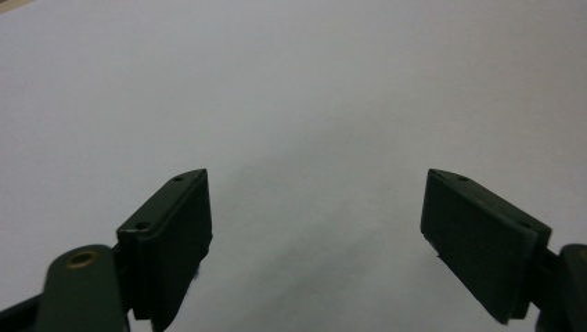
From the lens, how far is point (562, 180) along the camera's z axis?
136 mm

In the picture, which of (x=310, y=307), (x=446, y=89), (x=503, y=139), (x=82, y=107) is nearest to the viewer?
(x=310, y=307)

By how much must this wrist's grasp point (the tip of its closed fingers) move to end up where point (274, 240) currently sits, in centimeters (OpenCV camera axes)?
(-1.8, 2.7, 2.5)

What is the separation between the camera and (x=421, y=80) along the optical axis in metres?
0.180

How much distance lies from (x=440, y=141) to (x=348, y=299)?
0.092 meters

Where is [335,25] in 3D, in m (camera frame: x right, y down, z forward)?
(0.031, -0.103, 0.220)

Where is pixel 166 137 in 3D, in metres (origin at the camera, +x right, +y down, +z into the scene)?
(-0.077, -0.017, 0.181)

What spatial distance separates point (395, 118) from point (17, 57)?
307 mm

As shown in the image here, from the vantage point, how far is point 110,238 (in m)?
0.150

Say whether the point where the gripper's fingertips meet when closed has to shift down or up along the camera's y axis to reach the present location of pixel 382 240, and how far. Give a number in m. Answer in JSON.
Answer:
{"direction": "down", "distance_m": 0.025}

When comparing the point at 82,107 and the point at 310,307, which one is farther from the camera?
the point at 82,107

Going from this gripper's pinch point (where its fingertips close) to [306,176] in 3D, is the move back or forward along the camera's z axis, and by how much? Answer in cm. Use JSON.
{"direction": "forward", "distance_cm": 4.1}

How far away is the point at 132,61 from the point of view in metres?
0.228

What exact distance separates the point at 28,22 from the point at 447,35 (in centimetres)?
36.4

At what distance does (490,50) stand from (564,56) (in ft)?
0.126

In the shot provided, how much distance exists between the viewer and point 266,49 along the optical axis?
21.5 centimetres

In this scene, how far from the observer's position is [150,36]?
0.798 ft

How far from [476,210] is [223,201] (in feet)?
0.372

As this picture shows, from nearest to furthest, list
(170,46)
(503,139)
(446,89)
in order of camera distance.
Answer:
(503,139) → (446,89) → (170,46)

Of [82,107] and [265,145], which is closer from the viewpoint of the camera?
[265,145]

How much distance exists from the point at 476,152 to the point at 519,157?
19 mm

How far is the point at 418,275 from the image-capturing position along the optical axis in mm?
123

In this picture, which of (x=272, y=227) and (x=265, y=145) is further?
(x=265, y=145)

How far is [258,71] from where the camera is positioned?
0.666ft

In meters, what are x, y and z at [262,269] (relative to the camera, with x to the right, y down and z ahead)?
(-0.014, 0.045, 0.133)

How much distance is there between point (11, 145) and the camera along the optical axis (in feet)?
0.638

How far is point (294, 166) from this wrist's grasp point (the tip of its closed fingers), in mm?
46
